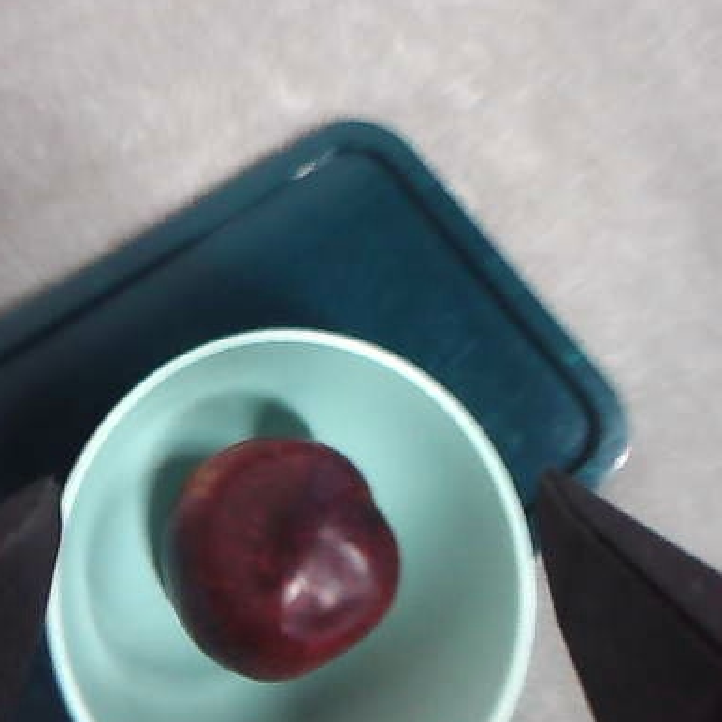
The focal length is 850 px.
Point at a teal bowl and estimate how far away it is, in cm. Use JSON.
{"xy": [476, 595], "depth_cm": 23.2}
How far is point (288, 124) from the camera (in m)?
0.323
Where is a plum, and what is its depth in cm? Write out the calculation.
Location: (283, 556)
Edges: (224, 450), (329, 659)
Size in pixels = √((329 - 224)² + (659 - 450)²) = 234 px
Actual size ≈ 6.0 cm
Distance = focal length · actual size / size in pixels = 850 · 6.0 / 234 = 21.8 cm
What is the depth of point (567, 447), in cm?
30.1
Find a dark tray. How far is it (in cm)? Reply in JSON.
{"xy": [401, 259], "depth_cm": 31.1}
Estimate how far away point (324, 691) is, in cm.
25.3
